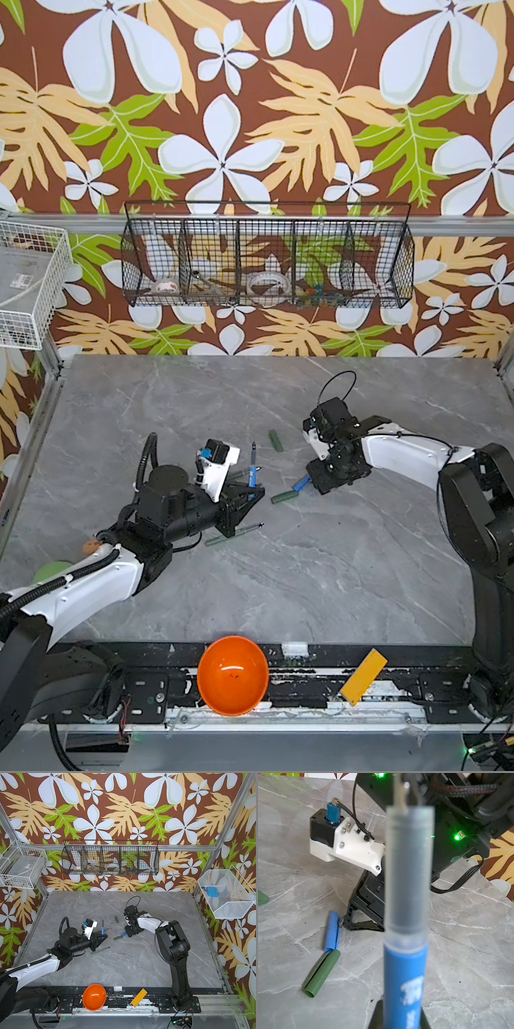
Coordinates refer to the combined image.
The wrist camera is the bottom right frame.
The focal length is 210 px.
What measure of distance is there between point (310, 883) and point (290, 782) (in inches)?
12.06

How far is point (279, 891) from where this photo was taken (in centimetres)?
30.2

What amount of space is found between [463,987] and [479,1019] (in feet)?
0.151

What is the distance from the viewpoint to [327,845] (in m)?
0.237

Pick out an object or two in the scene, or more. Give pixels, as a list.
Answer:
- blue pen (405, 985)

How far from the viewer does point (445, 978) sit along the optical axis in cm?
32.6

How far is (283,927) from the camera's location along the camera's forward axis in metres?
0.272

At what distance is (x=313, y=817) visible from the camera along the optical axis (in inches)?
8.98

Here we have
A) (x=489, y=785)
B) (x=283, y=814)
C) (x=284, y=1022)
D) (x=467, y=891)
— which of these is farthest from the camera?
(x=467, y=891)

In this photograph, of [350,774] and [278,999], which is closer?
[278,999]

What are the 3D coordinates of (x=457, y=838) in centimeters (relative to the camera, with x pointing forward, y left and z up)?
(18.6, -6.6, 5.4)

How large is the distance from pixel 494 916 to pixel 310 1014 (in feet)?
1.507

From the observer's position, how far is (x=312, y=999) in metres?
0.235

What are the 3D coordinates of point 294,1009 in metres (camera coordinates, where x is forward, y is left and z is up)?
(0.223, 0.094, -0.106)

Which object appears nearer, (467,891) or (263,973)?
(263,973)

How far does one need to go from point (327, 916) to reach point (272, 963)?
9.1 centimetres

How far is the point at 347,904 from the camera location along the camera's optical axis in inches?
13.28

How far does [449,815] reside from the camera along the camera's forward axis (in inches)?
7.07
